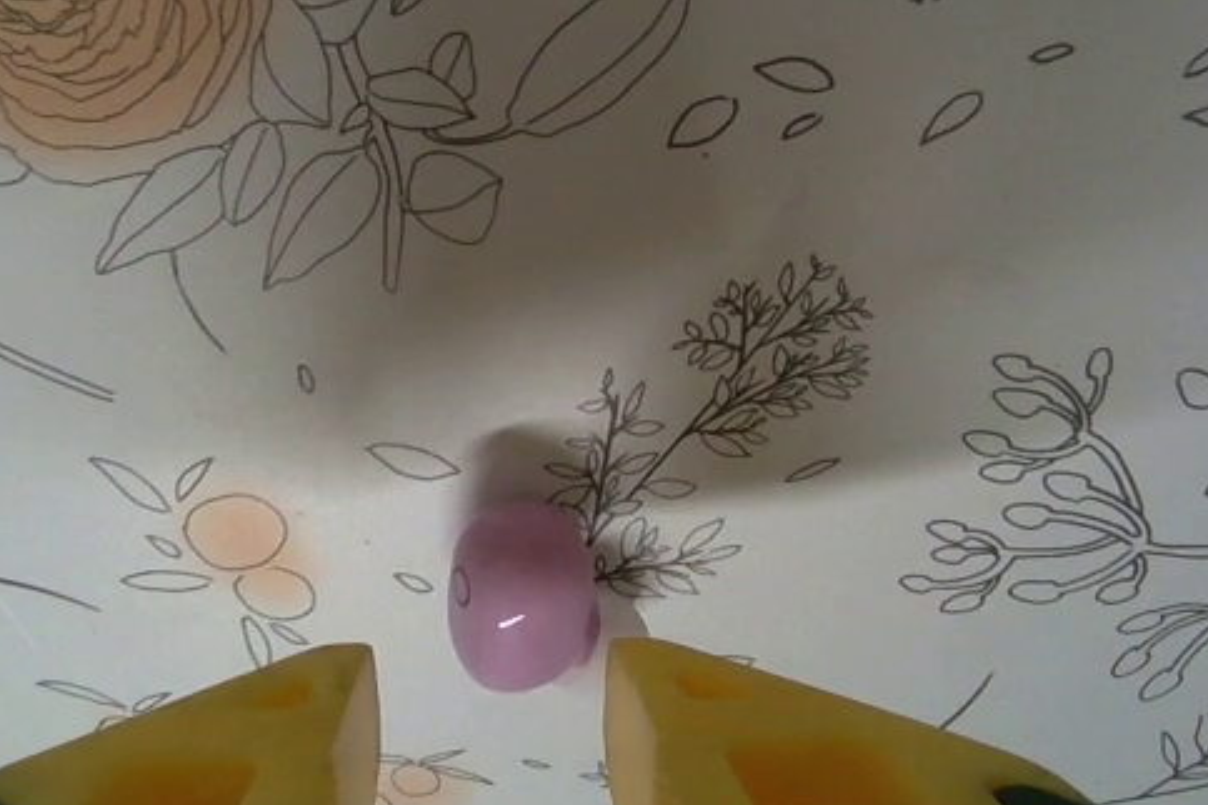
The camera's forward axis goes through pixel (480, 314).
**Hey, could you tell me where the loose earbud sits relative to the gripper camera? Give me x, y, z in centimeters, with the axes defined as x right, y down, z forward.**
(0.4, 3.1, 9.9)

